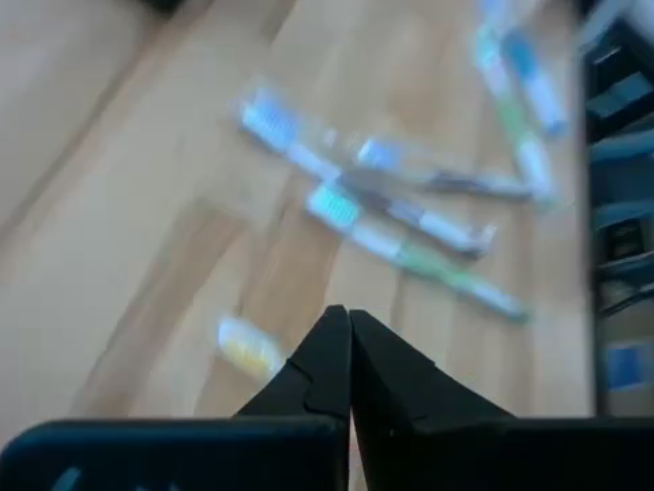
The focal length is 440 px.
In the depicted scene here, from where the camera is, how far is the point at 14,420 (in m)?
0.141

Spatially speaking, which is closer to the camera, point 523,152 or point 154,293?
point 154,293

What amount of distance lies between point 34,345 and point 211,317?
6.5 cm

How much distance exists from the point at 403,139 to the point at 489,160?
78 mm

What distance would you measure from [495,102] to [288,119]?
19.2 cm

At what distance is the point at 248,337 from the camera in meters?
0.191

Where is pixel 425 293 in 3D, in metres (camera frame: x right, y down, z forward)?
(0.055, 0.027, 0.249)

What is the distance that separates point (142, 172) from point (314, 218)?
8.6 cm

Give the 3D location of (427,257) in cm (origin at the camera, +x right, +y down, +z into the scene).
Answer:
(5.8, 0.7, 25.8)

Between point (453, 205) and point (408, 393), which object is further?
point (453, 205)

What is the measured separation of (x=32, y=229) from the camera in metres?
0.163

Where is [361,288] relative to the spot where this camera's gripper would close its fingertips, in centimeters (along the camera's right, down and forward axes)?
(1.3, 0.2, 11.9)

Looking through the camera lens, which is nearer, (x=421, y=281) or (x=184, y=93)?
(x=184, y=93)

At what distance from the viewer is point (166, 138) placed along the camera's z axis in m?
0.204

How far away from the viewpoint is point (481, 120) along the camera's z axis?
0.335m

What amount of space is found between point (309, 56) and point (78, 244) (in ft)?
0.577

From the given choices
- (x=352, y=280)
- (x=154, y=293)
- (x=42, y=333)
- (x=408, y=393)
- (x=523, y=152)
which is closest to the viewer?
(x=408, y=393)

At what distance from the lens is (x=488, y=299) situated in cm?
27.2

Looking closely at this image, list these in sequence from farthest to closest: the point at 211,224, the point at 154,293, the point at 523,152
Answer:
the point at 523,152, the point at 211,224, the point at 154,293

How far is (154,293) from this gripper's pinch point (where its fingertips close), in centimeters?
10.2

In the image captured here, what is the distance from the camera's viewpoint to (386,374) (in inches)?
2.86

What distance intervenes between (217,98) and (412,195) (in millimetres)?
125

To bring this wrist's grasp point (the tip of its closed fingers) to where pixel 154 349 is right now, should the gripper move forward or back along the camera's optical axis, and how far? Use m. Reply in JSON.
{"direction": "forward", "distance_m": 0.061}

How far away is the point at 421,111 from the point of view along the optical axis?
0.303 m

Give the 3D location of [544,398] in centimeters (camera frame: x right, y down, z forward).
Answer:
(13.0, 9.2, 26.8)

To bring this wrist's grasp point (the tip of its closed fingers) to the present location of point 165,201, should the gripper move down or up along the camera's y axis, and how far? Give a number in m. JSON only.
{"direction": "up", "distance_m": 0.040}

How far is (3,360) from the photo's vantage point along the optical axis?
0.145 m
